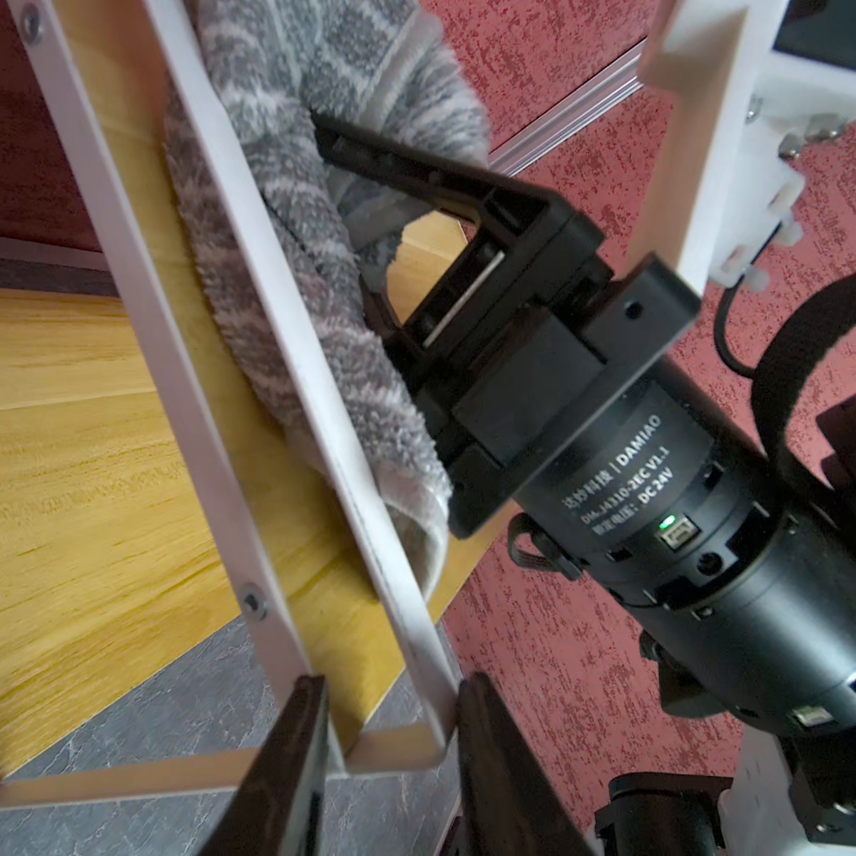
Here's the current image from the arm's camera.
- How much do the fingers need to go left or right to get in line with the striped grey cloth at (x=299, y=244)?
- left: 2.0 cm
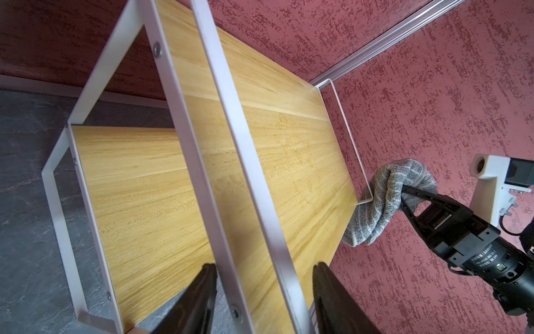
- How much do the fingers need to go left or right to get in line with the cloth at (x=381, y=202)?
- right: 17.8 cm
